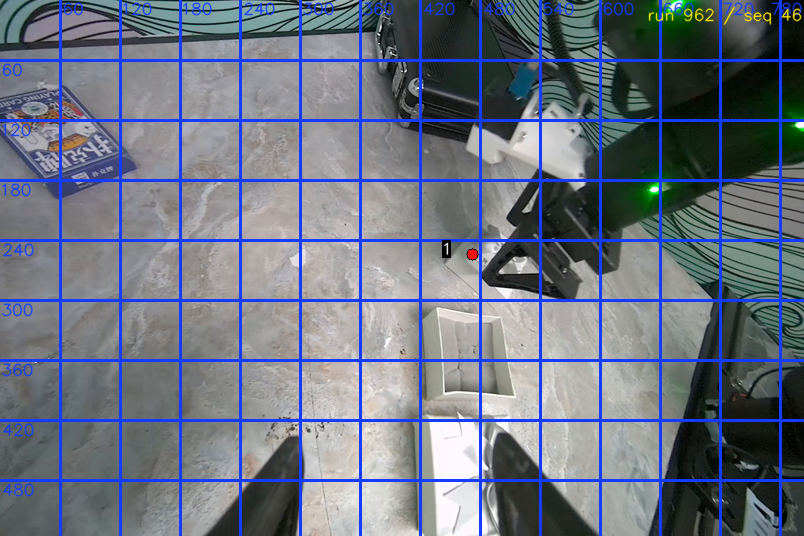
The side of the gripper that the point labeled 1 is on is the right.
